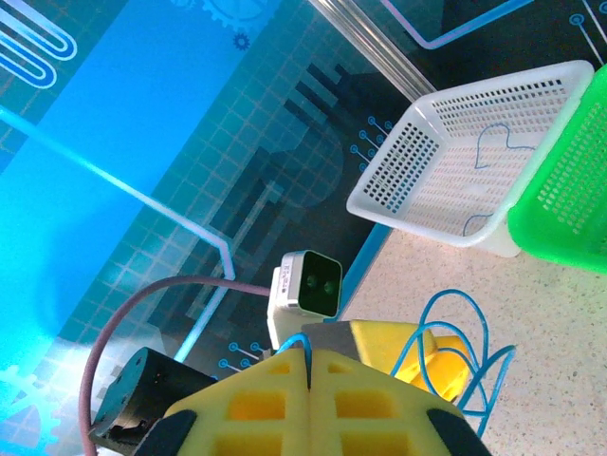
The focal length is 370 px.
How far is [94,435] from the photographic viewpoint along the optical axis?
22.1 centimetres

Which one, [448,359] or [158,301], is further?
[158,301]

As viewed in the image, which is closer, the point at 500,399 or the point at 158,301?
the point at 500,399

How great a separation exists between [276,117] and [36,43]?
384 millimetres

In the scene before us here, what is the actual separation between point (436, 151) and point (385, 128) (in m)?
0.13

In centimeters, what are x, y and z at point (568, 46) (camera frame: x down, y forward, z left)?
(-27.5, 54.5, -39.1)

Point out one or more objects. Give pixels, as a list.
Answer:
- thin blue cable (477, 376)

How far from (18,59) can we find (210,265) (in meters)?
0.42

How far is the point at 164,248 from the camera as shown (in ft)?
2.13

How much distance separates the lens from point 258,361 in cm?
74.0

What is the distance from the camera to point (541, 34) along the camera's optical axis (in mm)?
553

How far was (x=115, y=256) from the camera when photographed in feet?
2.04

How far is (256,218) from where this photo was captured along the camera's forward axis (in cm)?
70.8

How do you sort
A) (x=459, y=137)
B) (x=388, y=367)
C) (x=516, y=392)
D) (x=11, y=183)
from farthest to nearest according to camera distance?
(x=459, y=137) > (x=11, y=183) > (x=516, y=392) > (x=388, y=367)

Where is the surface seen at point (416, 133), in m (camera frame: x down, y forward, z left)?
(-0.192, 0.722, -0.218)

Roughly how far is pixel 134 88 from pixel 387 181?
47.5 centimetres

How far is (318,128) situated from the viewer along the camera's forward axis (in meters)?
0.74

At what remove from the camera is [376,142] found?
79.1 cm
